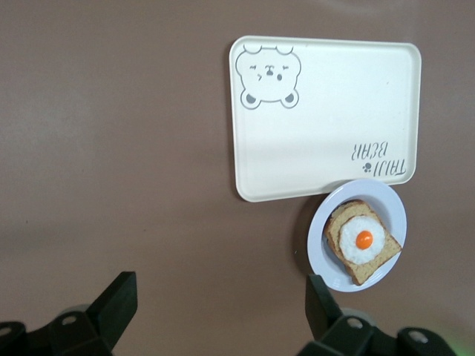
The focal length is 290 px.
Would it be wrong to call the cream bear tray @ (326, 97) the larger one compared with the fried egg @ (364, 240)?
no
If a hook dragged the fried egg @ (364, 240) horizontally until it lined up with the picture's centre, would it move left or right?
left
